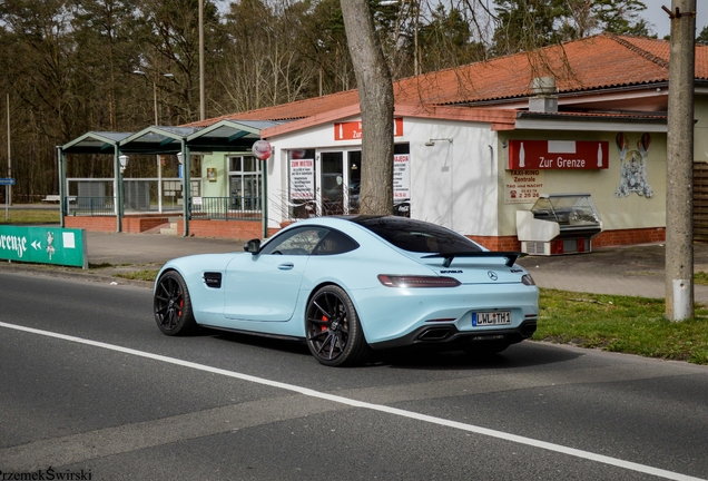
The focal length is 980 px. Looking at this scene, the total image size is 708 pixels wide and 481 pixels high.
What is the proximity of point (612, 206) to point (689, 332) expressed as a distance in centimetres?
1251

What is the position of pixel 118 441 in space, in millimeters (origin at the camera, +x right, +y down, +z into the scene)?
(-1473, 1257, 6133)

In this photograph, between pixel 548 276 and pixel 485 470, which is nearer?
pixel 485 470

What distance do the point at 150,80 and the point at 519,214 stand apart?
39.2 meters

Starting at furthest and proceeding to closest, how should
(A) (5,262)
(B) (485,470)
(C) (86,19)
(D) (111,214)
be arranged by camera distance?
(C) (86,19), (D) (111,214), (A) (5,262), (B) (485,470)

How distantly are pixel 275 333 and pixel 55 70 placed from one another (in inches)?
2363

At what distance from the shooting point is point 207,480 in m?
5.30

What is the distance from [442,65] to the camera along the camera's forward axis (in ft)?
52.5

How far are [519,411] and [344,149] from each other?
17.8 meters

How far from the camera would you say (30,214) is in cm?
5634

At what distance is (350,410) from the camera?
7.02m

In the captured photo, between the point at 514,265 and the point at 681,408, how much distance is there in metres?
2.25

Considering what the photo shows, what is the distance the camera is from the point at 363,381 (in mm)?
8164

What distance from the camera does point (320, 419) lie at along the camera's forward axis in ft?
22.1

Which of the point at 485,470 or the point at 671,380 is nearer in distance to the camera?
the point at 485,470

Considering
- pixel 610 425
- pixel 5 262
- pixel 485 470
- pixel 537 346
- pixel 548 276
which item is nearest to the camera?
pixel 485 470

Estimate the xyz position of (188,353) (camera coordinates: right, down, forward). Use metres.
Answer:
(-1.62, 1.11, 9.62)

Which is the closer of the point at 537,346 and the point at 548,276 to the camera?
the point at 537,346

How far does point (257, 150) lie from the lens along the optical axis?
25.1m

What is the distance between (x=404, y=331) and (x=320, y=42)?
53.9 meters

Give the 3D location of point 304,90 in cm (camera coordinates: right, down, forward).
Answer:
(-298, -899, 5888)

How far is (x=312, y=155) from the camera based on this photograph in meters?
25.5

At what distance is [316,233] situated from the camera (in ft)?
31.3
